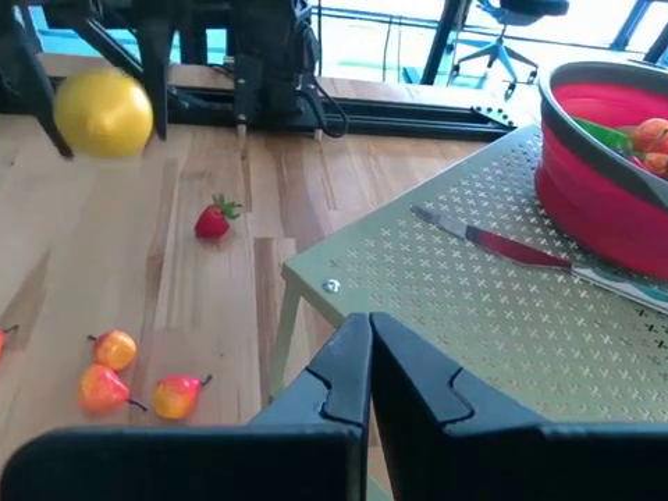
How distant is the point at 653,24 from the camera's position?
340.4 centimetres

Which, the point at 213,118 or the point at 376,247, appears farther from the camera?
the point at 213,118

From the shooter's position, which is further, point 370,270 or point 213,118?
point 213,118

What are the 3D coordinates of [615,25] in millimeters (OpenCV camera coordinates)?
(2219, -1771, 3521)

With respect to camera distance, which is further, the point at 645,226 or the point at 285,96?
the point at 285,96

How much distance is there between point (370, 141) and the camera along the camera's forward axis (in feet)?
2.181

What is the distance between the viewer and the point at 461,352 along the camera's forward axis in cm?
23.3

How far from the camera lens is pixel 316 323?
1.368 ft

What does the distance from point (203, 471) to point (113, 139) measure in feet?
0.679

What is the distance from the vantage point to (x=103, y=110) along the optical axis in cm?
20.1

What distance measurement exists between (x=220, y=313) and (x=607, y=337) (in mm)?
299

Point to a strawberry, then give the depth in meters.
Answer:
[213,220], 0.464 meters

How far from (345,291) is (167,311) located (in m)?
0.219

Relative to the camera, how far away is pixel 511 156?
1.273ft

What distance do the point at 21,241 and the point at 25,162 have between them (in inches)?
5.20

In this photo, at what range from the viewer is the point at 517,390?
0.728ft

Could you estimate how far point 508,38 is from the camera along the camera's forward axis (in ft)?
10.664

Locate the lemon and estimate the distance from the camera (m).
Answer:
(103,114), 0.201 m

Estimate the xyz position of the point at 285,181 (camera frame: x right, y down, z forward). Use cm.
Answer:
(-6.0, -8.6, 56.0)

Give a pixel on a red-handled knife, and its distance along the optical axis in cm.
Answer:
(511,247), 29.6 cm
